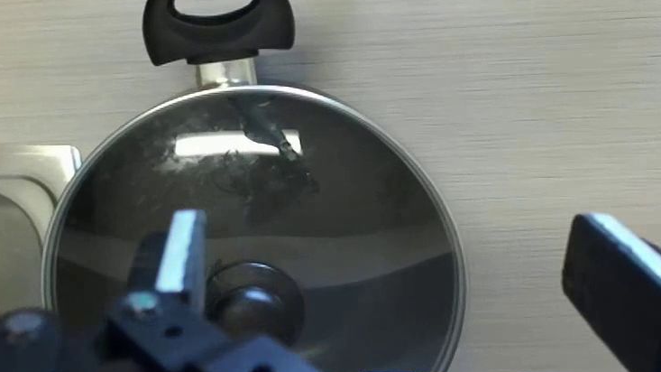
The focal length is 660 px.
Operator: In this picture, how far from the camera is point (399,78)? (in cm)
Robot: around 45.8 centimeters
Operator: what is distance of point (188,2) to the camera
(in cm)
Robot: around 41.4 centimeters
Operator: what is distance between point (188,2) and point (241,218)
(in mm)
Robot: around 144 millimeters
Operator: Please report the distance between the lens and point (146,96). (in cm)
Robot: around 44.3 centimeters
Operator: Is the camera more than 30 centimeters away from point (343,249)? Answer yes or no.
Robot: yes
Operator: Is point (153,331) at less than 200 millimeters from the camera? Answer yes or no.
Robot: yes
